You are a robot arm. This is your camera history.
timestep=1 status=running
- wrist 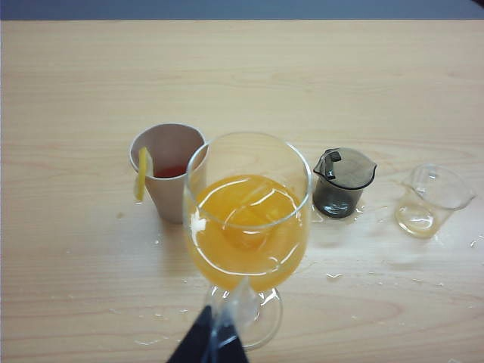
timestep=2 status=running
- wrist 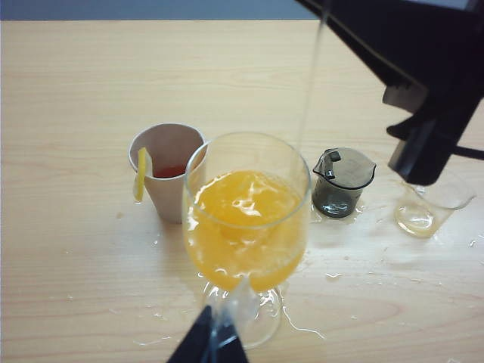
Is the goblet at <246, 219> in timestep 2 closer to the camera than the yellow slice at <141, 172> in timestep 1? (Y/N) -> Y
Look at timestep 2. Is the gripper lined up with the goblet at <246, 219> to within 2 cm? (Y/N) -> N
